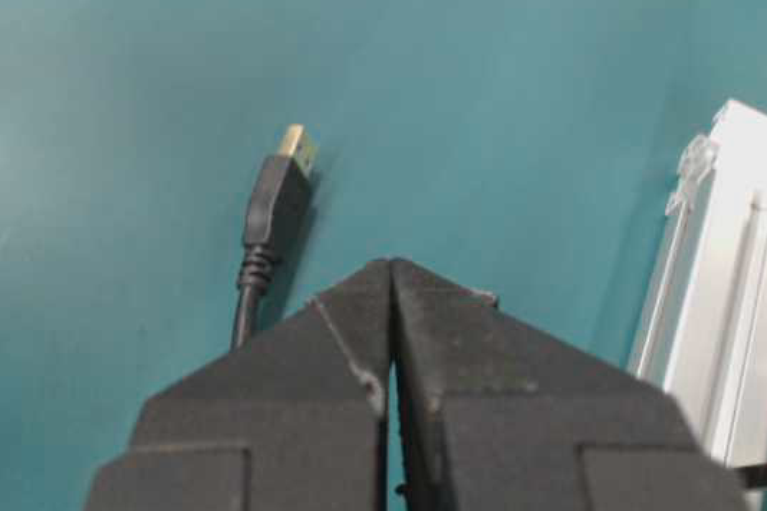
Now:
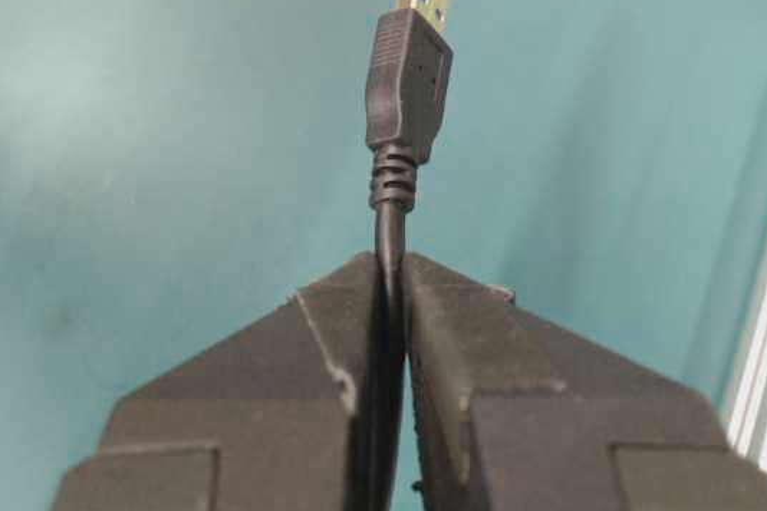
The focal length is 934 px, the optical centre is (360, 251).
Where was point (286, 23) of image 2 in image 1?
[195, 118]
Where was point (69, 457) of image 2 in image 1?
out of view
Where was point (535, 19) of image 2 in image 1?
[426, 136]
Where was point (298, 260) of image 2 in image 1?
[185, 329]
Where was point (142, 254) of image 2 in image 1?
[30, 312]
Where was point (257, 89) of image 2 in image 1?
[162, 172]
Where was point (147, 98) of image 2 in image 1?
[54, 170]
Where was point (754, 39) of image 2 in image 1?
[621, 171]
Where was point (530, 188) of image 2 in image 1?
hidden
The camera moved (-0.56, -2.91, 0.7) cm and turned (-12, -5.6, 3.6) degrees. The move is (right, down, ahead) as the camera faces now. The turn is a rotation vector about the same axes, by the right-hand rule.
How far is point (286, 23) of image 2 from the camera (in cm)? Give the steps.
Match in image 1: (195, 118)
Lens distortion: small
Without the rotation = (195, 118) rotated by (12, 5.6, -3.6) degrees = (267, -79)
Parallax in y = -79 - 23 = -102 px
Pixels from centre = -79 - 251 = -330 px
Depth = (focal length * move down - pixels from centre * move ahead) / parallax = (934 * (-2.91) - (-330) * 0.7) / (-102) = (-2717.94 - (-231)) / (-102) = -2486.94 / (-102) = 24.4 cm
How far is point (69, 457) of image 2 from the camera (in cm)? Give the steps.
Match in image 1: out of view, so can't triangulate
Depth ≈ 20.3 cm
